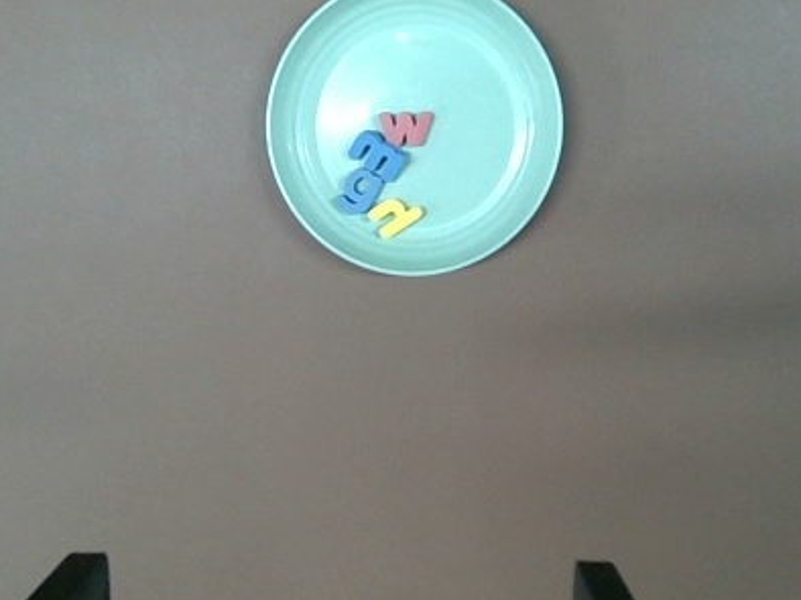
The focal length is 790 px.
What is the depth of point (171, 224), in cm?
57.8
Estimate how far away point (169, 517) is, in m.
0.627
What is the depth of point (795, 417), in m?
0.577
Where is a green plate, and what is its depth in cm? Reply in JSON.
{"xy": [478, 90], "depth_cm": 53.9}
